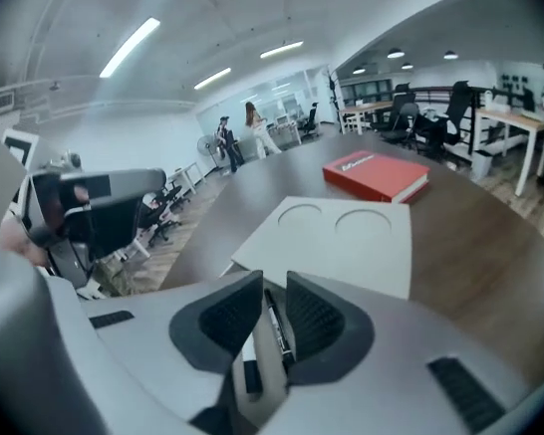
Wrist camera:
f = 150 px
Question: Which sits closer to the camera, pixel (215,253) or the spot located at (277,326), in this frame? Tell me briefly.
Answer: Should be the spot located at (277,326).

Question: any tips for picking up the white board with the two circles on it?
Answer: Grip it gently by an edge and keep it level so it doesn't bend or slide off the table.

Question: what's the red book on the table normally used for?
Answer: It's normally used for reading or looking things up.

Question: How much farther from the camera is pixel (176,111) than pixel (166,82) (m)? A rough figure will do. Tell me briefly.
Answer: Pixel (176,111) is farther by 1.10 metres.

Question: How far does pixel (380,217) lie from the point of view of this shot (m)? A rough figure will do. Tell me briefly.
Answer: Depth: 0.19 metres.

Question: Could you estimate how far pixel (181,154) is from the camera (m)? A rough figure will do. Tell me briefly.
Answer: Estimated at 4.29 metres.

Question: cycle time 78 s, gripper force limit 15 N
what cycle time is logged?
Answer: The logged cycle time is 78 s.

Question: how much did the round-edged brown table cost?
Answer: Can't tell from the photo.

